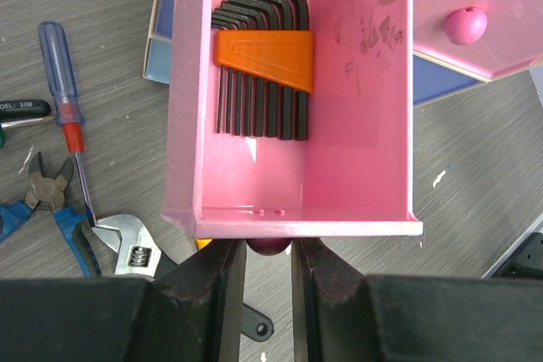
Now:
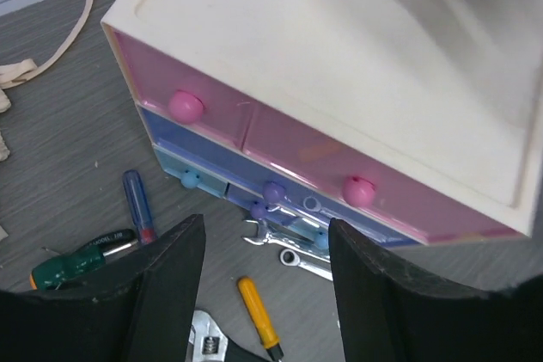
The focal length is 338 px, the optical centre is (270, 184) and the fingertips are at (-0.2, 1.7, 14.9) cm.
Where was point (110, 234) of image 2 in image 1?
[14, 102]
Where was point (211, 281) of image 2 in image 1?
[147, 184]
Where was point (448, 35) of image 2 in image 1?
out of view
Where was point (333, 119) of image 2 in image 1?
out of view
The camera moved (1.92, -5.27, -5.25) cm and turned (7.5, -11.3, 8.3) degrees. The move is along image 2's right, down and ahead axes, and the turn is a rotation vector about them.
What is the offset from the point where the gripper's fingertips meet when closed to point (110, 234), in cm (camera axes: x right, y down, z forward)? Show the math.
Match in image 1: (14, 102)
Lens distortion: small
Without the rotation = (14, 102) rotated by (-7.5, 11.3, -8.3) degrees = (104, 183)
Parallax in y = 183 − 234 = -51 px
Pixels from centre = 183 − 184 = -1 px
Depth = (focal length × move down − pixels from centre × move ahead) ÷ parallax = (338 × (-5.27) − (-1) × (-5.25)) ÷ (-51) = (-1781.26 − 5.25) ÷ (-51) = -1786.51 ÷ (-51) = 35.0 cm
Right of the camera ≈ -16.8 cm
Down from the camera ≈ 5.2 cm
From the fingertips = (right, down, depth) − fingertips = (-16.8, 5.2, 35.0) − (-0.2, 1.7, 14.9) = (-16.6, 3.5, 20.1) cm
Would the fingertips close on that exact spot? no
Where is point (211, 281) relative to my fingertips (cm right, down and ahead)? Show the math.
Match in image 1: (147, 184)
Lens distortion: small
Without the rotation = (147, 184) rotated by (-7.5, 11.3, -8.3) degrees = (222, 240)
Parallax in y = 240 − 281 = -41 px
Pixels from centre = 240 − 184 = 56 px
Depth = (focal length × move down − pixels from centre × move ahead) ÷ parallax = (338 × (-5.27) − 56 × (-5.25)) ÷ (-41) = (-1781.26 − (-294)) ÷ (-41) = -1487.26 ÷ (-41) = 36.3 cm
Right of the camera = (x − centre x) × depth ÷ focal length = (211 − 270) × 36.3 ÷ 338 = -6.3 cm
Down from the camera = (y − centre y) × depth ÷ focal length = (281 − 184) × 36.3 ÷ 338 = 10.4 cm
From the fingertips = (right, down, depth) − fingertips = (-6.3, 10.4, 36.3) − (-0.2, 1.7, 14.9) = (-6.1, 8.7, 21.4) cm
Would the fingertips close on that exact spot? no
